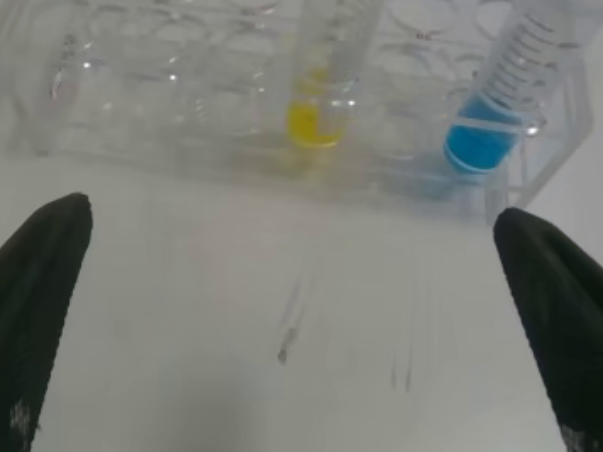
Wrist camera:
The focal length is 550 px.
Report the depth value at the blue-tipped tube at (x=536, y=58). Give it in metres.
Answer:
0.20
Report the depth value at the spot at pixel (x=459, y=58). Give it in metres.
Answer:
0.33
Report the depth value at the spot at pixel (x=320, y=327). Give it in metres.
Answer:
0.25
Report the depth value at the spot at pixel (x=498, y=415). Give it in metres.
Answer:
0.24
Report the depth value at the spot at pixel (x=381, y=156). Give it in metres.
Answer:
0.29
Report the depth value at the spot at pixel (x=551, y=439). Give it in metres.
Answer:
0.24
